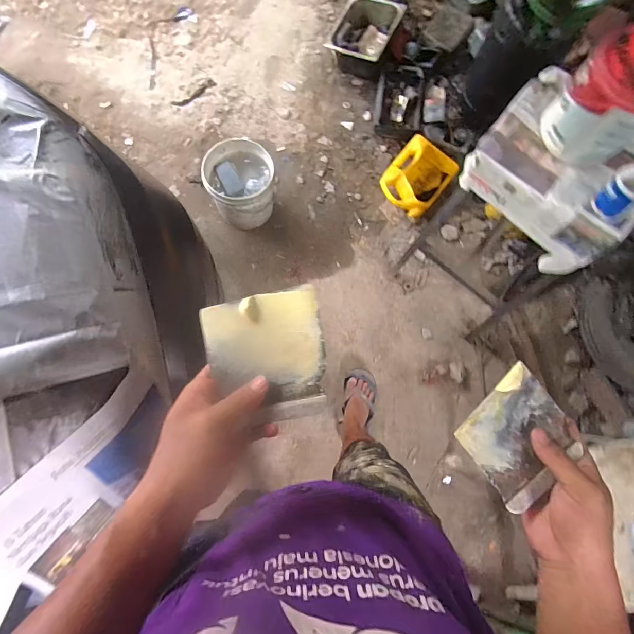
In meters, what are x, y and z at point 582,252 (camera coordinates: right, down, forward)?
(0.601, -0.146, 0.852)

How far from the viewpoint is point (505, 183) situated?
2.773 feet

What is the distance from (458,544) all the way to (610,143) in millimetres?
1222

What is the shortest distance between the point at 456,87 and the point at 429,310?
993 millimetres

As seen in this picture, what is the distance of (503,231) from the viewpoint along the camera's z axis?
1.556 meters

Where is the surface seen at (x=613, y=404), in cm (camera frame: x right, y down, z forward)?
(111.9, 33.1, 142.0)

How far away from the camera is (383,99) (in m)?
1.627

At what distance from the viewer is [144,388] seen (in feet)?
2.226

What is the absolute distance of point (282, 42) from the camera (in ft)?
5.679

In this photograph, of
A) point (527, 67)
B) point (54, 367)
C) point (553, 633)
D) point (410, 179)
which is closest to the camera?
point (553, 633)

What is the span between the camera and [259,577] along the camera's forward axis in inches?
11.31

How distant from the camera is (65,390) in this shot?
22.55 inches

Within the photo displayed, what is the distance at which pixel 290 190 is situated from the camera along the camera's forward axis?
1.619 meters

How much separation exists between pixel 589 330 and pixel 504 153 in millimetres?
1008

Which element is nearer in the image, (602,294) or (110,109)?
(602,294)

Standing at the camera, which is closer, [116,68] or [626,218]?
[626,218]

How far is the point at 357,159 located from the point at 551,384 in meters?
1.223

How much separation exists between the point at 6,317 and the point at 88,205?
0.759ft

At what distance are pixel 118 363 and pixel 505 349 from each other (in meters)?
1.304

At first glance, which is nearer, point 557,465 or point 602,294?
point 557,465

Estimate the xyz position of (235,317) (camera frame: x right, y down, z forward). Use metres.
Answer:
(-0.078, 0.000, 0.361)

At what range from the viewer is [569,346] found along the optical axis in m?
1.479

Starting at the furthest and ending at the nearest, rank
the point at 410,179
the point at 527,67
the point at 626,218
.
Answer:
the point at 410,179 > the point at 527,67 > the point at 626,218
